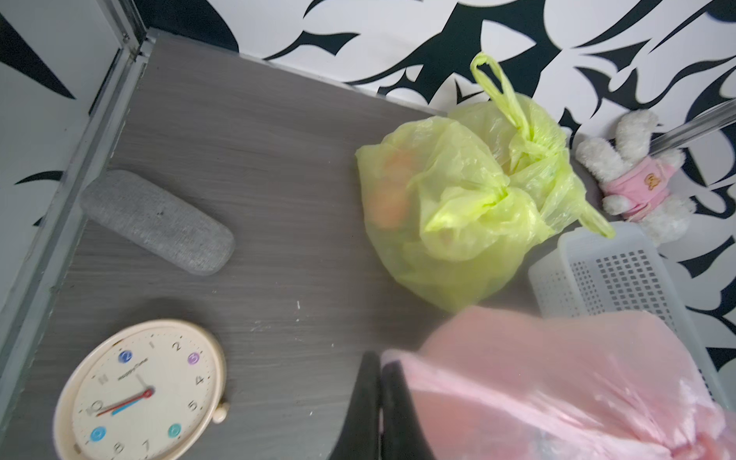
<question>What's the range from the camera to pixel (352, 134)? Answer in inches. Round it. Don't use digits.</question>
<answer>Eighteen inches.</answer>
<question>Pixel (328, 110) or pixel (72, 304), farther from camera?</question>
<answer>Pixel (328, 110).</answer>
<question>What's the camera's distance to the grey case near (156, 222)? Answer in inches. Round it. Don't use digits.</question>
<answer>Twelve inches.</answer>
